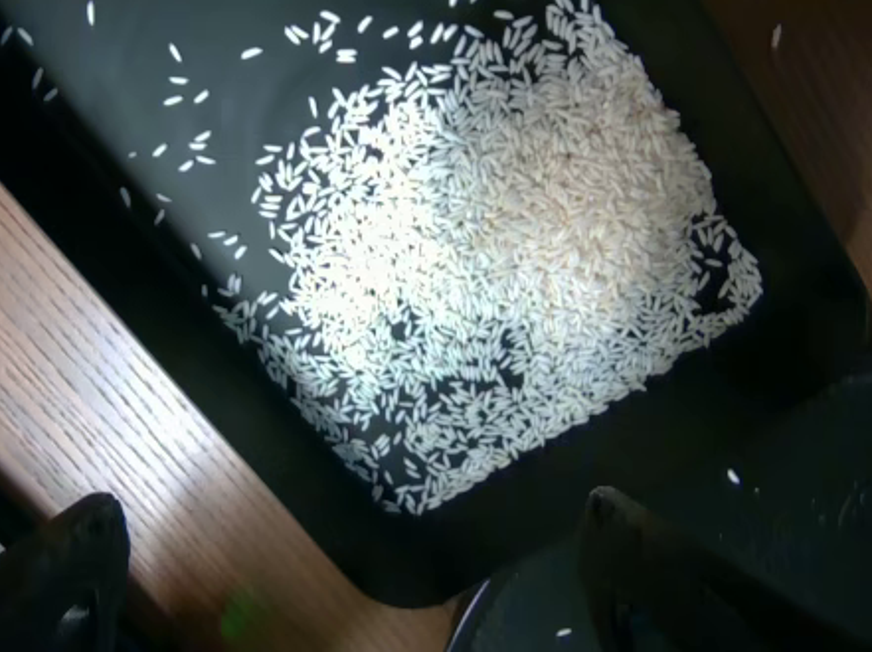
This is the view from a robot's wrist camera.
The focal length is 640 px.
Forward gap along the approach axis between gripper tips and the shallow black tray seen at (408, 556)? approximately 0.108 meters
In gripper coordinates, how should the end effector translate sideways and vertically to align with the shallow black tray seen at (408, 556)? 0.023 meters right, 0.126 meters down
